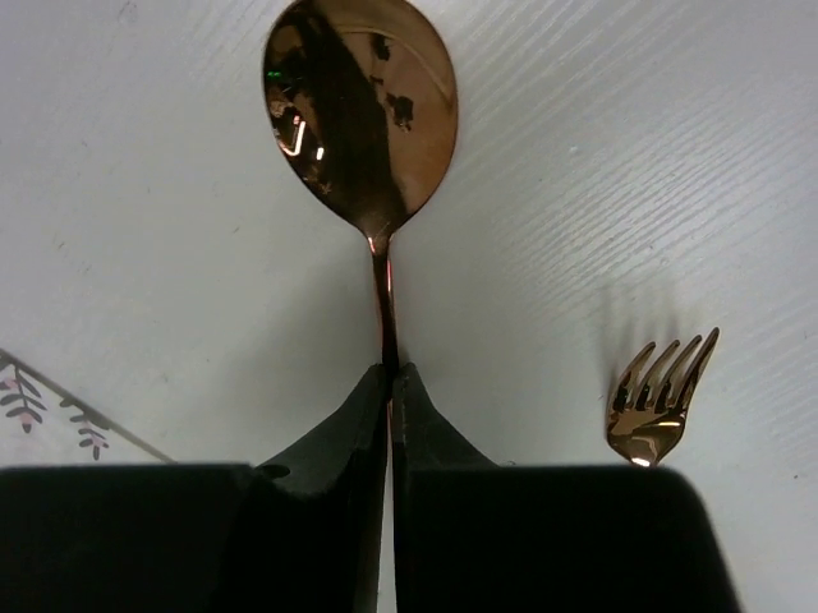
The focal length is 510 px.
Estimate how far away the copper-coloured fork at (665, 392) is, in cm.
14.9
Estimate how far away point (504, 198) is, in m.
0.124
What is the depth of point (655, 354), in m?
0.144
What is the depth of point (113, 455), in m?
0.169
